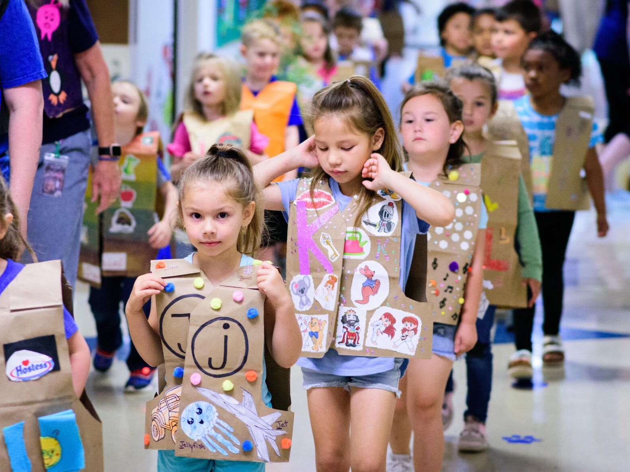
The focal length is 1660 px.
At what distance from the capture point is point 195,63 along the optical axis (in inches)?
365

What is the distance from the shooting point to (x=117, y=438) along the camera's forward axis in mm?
6766

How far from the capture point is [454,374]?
28.9 feet

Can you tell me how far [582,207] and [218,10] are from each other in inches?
383

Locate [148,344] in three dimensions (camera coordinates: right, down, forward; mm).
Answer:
(-416, 269, 4129)

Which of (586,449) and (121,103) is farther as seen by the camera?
(121,103)

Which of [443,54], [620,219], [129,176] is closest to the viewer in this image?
[129,176]

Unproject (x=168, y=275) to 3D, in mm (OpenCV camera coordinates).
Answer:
(-358, 97, 4052)

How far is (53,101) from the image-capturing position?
553 centimetres

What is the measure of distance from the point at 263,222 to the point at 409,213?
19.3 inches

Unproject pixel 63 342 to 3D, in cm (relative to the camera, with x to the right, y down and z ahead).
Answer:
(-56, 24, 372)

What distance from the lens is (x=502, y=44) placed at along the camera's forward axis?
37.4 feet

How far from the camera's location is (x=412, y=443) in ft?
23.0

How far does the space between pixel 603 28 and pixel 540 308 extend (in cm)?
931

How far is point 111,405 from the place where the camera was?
301 inches

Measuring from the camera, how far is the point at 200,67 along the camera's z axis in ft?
29.9

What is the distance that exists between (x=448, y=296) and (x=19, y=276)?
7.28 feet

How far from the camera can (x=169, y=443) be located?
403 cm

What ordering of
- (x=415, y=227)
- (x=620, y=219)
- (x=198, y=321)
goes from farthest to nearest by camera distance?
1. (x=620, y=219)
2. (x=415, y=227)
3. (x=198, y=321)

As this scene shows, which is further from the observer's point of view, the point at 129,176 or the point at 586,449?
the point at 129,176

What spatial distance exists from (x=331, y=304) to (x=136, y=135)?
13.9ft

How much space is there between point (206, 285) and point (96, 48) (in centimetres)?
206

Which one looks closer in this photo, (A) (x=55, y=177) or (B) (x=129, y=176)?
(A) (x=55, y=177)
